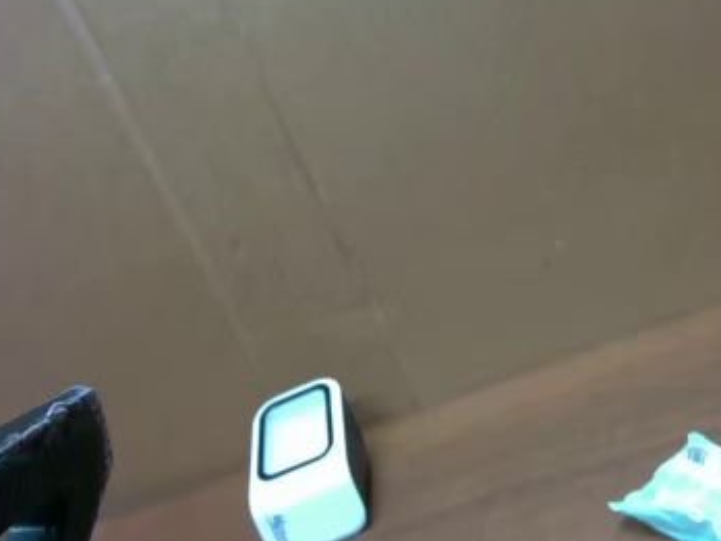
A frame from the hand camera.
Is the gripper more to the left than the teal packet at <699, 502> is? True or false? True.
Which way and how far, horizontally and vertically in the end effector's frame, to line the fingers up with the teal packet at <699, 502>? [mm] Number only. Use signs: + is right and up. 163, -281
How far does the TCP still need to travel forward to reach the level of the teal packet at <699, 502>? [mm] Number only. 222
